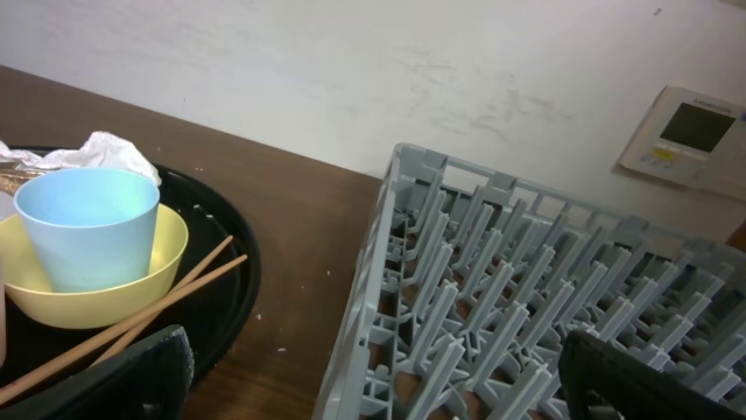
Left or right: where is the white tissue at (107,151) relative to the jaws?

Confirmed: left.

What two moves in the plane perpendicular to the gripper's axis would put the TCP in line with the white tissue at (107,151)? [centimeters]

Shift 27.0 cm to the left and 3.5 cm down.

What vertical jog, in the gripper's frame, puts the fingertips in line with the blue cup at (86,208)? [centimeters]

The up/down offset of the blue cup at (86,208) from the tool axis, in the end effector's frame, is 4.0 cm down.

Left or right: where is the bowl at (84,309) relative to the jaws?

Confirmed: left.

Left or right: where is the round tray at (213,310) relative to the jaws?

Confirmed: left.

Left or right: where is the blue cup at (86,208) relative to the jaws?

Confirmed: left.

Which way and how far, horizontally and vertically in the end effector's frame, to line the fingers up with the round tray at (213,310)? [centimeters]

The in-plane displacement from the gripper axis to the round tray at (213,310) amounts to 12.6 cm to the left and 12.9 cm down.

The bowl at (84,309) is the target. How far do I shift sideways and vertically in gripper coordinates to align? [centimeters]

Aligning the claw with the bowl at (84,309) in the end effector's frame takes 18.2 cm to the left and 8.6 cm down.

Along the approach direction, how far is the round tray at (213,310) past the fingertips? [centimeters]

16.8 cm or so.

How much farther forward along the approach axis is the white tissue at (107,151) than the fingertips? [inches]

The white tissue at (107,151): 11.8 in.

